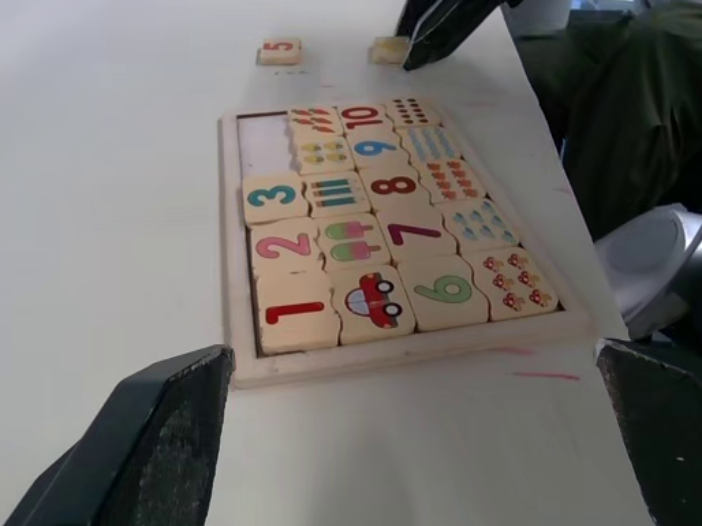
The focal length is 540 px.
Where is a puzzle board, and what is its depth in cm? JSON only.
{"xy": [376, 253], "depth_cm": 22.0}
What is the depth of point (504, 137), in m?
0.30
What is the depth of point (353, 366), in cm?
18.2
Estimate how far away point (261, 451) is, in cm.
16.0
